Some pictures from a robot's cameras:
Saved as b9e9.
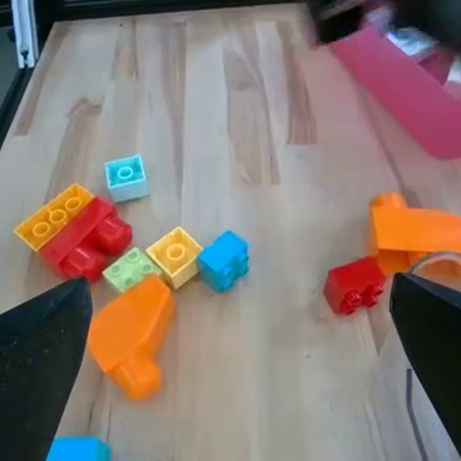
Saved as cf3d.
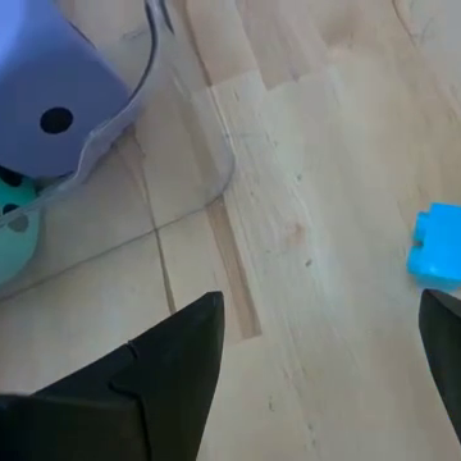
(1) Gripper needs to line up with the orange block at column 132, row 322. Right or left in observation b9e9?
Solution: left
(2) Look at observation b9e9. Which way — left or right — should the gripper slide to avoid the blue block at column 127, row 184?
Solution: right
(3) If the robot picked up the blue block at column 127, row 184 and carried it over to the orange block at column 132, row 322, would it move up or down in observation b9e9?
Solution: down
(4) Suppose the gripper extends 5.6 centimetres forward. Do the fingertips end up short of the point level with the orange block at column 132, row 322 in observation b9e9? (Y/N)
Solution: Y
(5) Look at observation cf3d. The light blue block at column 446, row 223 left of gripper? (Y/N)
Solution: N
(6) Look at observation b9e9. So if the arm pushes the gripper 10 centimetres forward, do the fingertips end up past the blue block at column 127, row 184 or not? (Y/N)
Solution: N
